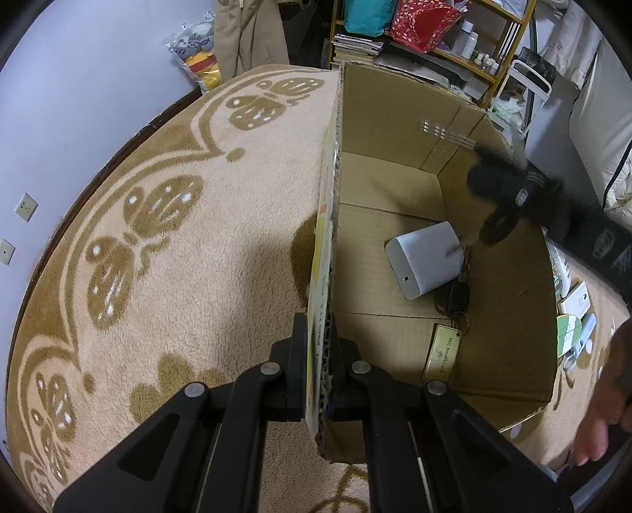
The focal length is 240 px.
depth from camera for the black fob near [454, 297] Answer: 18.1 cm
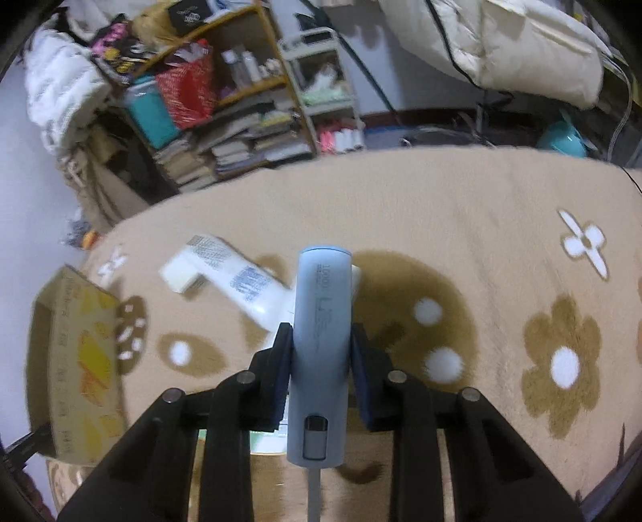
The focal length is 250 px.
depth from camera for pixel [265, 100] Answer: 79.9 cm
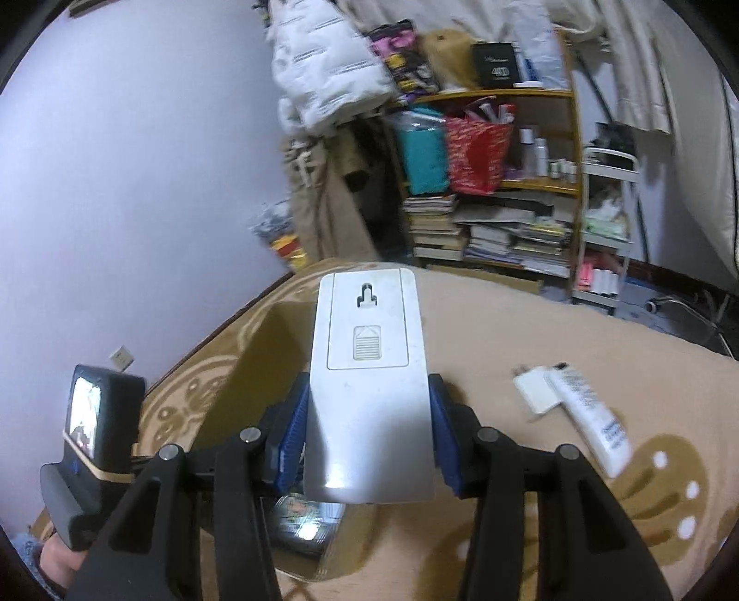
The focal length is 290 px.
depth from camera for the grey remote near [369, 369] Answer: 11.0 cm
